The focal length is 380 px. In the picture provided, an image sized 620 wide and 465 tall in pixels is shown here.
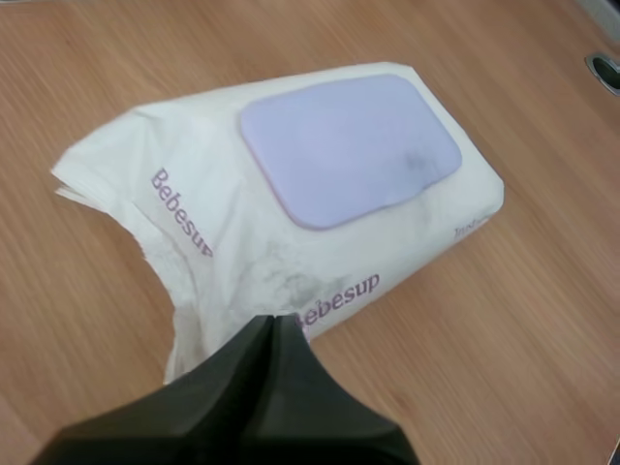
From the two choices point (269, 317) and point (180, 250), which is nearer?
point (269, 317)

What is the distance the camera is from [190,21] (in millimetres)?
278

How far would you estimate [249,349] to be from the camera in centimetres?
9.3

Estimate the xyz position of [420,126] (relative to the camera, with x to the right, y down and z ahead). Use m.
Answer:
(0.055, -0.056, 0.199)

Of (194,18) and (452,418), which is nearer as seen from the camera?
(452,418)

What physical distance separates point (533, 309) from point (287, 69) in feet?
0.86

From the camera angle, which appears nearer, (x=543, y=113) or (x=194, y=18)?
(x=194, y=18)

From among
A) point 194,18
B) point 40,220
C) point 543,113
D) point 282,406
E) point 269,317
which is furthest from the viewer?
point 543,113

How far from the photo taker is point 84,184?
160mm

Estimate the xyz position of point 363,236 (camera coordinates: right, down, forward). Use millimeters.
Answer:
(21, 2, 166)

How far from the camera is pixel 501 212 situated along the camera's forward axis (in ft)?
1.02

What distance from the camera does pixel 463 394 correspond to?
9.12 inches

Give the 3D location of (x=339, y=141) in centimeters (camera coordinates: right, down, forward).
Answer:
(1.0, -4.1, 17.4)

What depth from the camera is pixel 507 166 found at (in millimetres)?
341

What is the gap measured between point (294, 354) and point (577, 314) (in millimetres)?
296

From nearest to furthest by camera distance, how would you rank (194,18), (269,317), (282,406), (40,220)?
1. (282,406)
2. (269,317)
3. (40,220)
4. (194,18)

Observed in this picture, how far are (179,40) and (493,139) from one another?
0.922ft

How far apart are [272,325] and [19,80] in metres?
0.22

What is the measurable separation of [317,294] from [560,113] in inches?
16.01

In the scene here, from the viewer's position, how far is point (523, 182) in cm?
34.0

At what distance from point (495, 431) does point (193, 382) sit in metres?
0.23

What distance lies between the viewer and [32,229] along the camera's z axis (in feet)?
0.61

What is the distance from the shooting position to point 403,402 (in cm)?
21.6
